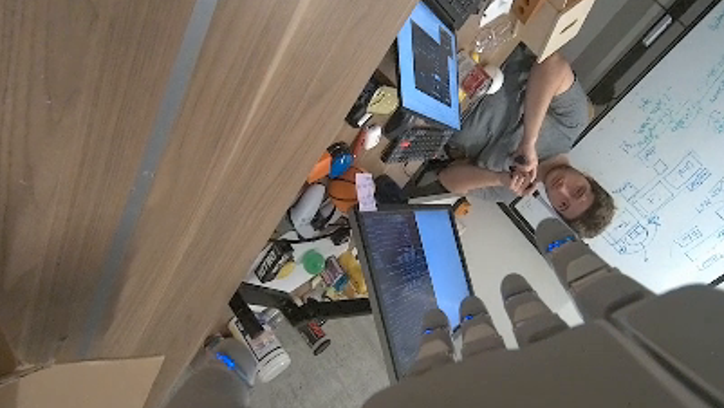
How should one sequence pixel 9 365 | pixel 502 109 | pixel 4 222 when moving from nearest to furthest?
pixel 9 365
pixel 4 222
pixel 502 109

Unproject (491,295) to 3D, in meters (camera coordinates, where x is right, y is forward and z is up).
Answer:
(0.699, 2.055, -0.450)

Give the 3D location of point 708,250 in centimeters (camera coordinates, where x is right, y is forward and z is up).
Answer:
(140.3, 151.3, -17.1)

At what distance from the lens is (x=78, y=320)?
565 millimetres

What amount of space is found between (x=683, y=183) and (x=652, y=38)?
1.772ft

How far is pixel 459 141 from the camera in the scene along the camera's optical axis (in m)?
1.54

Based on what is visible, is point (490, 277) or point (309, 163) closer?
point (309, 163)

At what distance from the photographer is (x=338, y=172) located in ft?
3.17

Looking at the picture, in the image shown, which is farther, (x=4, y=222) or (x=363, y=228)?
(x=363, y=228)

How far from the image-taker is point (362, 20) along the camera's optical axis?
20.00 inches

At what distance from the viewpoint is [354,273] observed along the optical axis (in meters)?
1.53

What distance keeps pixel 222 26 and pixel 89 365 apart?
12.13 inches

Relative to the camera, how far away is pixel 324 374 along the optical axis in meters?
1.62

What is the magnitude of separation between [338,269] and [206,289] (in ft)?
2.51

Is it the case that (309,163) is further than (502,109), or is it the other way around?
(502,109)

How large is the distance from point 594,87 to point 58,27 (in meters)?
1.90

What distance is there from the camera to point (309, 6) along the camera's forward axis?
0.44 meters

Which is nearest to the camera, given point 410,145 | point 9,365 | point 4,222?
point 9,365

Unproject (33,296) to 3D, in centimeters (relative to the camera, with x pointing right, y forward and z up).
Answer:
(-37.6, 48.0, -10.1)

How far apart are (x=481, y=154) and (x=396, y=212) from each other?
0.70 metres

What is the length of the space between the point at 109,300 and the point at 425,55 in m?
0.62

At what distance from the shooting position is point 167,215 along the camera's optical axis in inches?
20.84

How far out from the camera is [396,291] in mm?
896
